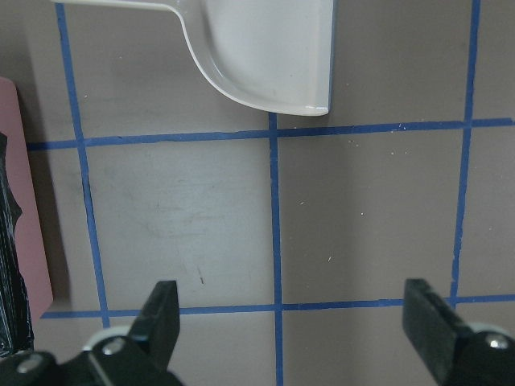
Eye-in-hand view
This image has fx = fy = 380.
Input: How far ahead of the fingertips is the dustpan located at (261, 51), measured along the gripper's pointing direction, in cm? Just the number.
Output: 31.6
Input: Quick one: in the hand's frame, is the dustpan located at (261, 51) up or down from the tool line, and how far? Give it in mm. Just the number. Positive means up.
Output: 141
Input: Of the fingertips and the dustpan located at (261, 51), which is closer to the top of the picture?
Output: the dustpan located at (261, 51)
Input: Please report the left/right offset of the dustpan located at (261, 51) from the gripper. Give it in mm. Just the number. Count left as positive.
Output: 21
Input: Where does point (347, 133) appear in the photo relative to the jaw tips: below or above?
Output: above
